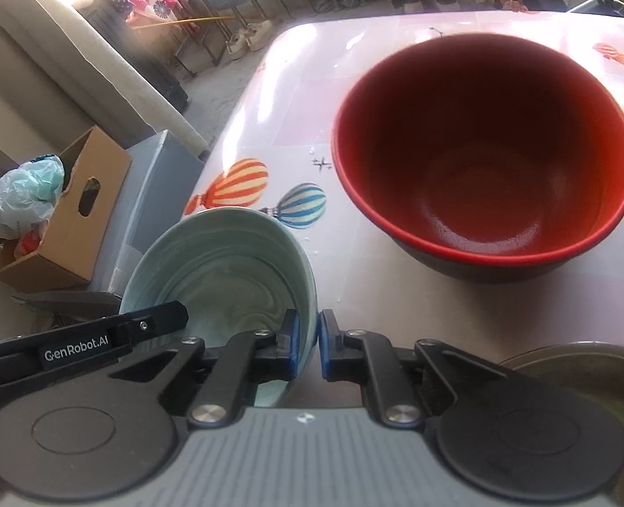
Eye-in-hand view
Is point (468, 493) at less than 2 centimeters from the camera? No
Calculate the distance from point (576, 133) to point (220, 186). Looks like 30.2 centimeters.
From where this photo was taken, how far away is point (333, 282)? It's about 22.4 centimeters away.
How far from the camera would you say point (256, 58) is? 145.7 centimeters, roughly.
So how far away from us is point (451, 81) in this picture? The depth is 17.6 centimeters.
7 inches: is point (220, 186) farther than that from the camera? Yes
